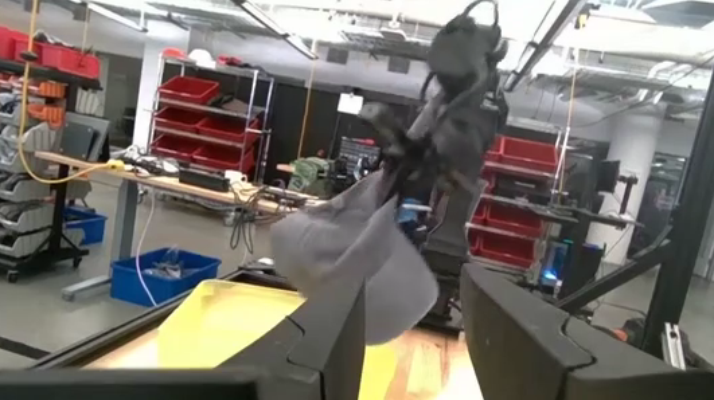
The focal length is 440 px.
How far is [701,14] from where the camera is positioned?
3358 mm

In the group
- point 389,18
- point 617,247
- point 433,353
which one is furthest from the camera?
point 389,18

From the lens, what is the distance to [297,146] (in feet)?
16.009

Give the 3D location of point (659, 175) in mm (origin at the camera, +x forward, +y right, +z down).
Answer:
(4453, 3215, -265)

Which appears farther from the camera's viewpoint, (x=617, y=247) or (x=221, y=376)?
(x=617, y=247)

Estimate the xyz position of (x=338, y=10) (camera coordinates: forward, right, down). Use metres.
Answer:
(4.592, -0.190, -1.983)

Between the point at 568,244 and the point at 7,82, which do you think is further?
the point at 568,244

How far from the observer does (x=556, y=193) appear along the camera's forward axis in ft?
12.529

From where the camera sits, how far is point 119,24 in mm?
5422

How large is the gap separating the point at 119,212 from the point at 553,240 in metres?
3.417

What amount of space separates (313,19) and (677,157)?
4.252 metres

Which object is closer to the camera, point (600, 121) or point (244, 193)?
point (244, 193)

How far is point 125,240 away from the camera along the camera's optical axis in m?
3.018

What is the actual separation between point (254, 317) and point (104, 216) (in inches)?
135.49

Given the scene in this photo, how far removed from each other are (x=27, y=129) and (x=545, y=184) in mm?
3842

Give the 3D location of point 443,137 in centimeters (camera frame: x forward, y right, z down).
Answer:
(51.5, 10.3, -7.4)

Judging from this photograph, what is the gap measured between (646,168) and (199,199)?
449.3cm

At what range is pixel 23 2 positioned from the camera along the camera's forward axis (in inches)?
190.38

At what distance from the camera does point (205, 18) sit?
5.365 meters

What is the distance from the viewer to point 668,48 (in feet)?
12.208

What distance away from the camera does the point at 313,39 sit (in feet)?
17.598

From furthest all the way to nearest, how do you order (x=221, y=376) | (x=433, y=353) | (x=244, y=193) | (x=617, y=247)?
(x=617, y=247), (x=244, y=193), (x=433, y=353), (x=221, y=376)

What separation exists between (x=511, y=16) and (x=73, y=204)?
4.054 metres
